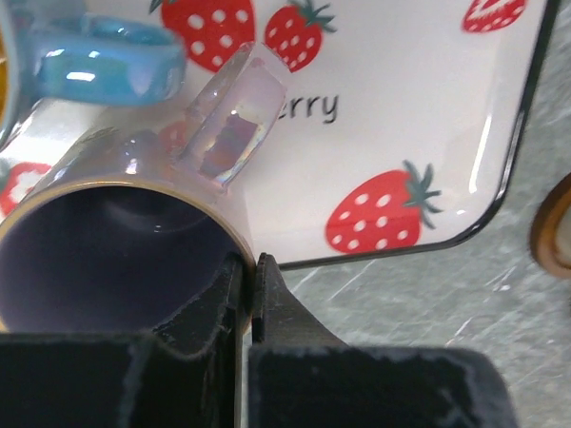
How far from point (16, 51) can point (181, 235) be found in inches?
4.90

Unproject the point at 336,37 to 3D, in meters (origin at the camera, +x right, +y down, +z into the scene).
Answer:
(0.028, -0.097, 0.227)

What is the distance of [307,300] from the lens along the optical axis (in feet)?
1.033

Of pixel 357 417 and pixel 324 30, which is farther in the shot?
pixel 324 30

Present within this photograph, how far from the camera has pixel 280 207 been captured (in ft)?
0.876

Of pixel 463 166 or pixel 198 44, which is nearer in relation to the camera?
pixel 198 44

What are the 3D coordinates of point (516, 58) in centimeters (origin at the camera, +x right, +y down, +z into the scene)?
(14.1, -9.6, 25.5)

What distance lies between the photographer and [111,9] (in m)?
0.194

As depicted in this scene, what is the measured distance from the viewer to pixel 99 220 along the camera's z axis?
191mm

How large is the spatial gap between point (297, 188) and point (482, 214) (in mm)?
138

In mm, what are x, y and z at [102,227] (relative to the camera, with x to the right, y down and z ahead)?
(-87, 7, 191)

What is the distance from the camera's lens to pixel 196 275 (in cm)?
18.5

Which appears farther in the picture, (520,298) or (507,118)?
(520,298)

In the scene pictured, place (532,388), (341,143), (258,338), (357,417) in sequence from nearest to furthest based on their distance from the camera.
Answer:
(357,417), (258,338), (341,143), (532,388)

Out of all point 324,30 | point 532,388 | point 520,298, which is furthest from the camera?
point 532,388

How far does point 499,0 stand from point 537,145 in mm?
112

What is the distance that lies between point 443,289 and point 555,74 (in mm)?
177

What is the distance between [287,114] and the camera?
240 mm

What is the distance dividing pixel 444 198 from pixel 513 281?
12.9 centimetres

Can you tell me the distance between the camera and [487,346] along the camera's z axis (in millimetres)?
398

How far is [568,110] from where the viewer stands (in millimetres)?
294

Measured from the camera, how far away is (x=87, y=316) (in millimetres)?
157

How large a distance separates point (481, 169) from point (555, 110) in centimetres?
6.8
